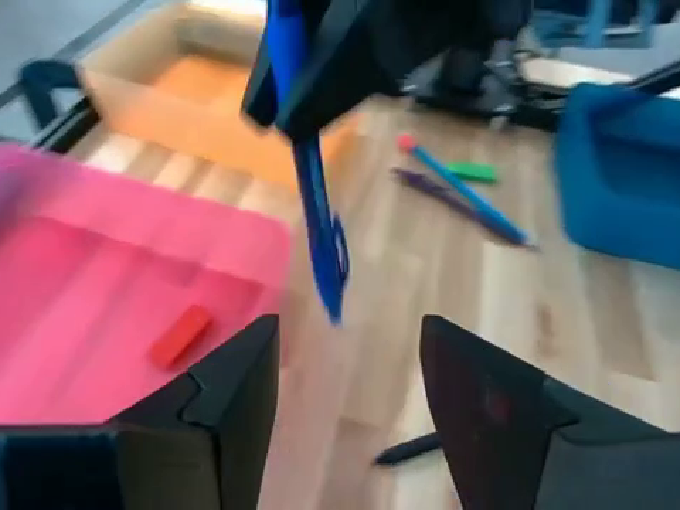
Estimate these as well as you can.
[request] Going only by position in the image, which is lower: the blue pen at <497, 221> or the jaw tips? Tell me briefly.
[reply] In the image, the jaw tips appear lower than the blue pen at <497, 221>.
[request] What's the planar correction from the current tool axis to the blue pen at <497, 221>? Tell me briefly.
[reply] Shift 15.6 centimeters right and 5.6 centimeters down.
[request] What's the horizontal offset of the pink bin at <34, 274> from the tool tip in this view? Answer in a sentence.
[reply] The lateral move that lines the hand up with the pink bin at <34, 274> is 22.9 centimeters left.
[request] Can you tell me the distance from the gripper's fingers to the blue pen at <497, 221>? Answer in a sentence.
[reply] From the end effector fingertips to the blue pen at <497, 221> it is 35.3 centimeters.
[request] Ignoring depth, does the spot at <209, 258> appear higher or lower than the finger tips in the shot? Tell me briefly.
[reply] In the shot, the spot at <209, 258> appears higher than the finger tips.
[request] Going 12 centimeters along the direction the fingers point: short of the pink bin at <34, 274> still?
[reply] yep
